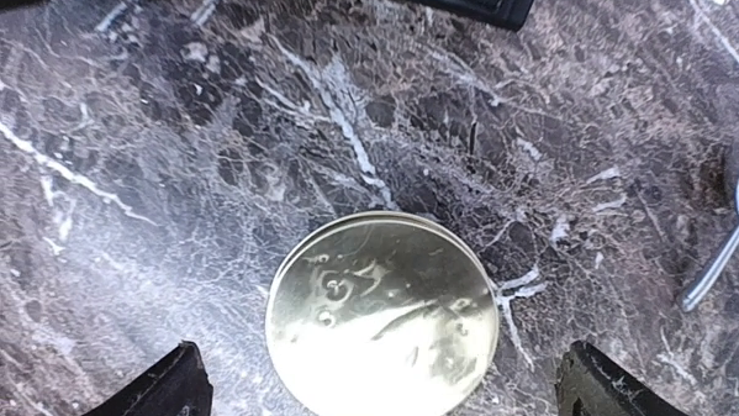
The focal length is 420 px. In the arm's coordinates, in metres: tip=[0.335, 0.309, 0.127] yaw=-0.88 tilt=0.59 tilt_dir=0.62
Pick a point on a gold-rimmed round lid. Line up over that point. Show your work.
Gold-rimmed round lid: at (381, 328)
Going straight down, the gripper lands at: (378, 328)
Error right in the picture ≈ 0.001 m
Error up in the picture ≈ 0.000 m
Picture right, in the arm's axes = (cos(yaw), sin(yaw)) = (cos(-0.88), sin(-0.88)) = (0.637, -0.771)
Picture up, in the arm's axes = (-sin(yaw), cos(yaw)) = (0.771, 0.637)
Move = error right × picture right + error up × picture up = 0.001 × (0.637, -0.771) + 0.000 × (0.771, 0.637) = (0.001, -0.001) m
New position = tip + move = (0.335, 0.309) + (0.001, -0.001) = (0.336, 0.308) m
Distance to move = √(0.001² + (-0.001)²) = 0.001 m
Lined up before the move (within 0.02 m)? 0.001 < 0.02, so yes
